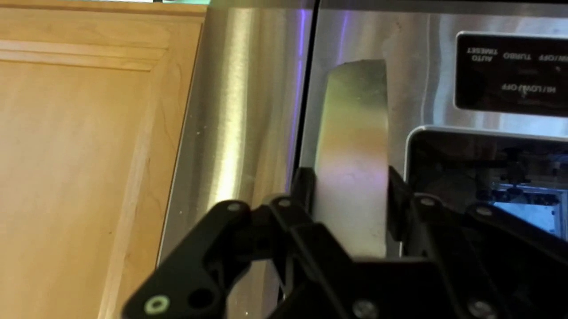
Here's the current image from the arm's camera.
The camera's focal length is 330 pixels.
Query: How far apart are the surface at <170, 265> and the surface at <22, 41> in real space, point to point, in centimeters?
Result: 36.8
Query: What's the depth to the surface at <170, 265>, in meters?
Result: 0.090
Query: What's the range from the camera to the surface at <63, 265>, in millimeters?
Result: 285
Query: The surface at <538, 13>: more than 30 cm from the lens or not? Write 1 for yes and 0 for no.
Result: 0
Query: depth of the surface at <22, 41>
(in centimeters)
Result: 33.1
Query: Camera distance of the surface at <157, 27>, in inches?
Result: 12.0
